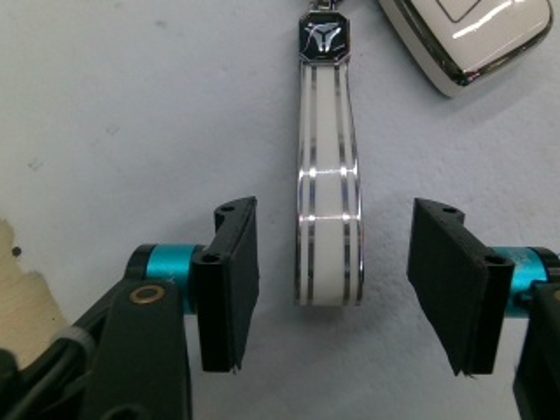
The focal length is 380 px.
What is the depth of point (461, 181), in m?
0.12
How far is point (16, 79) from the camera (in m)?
0.13
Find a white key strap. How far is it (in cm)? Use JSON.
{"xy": [326, 184], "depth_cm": 10.5}
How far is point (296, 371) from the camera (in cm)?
11.5
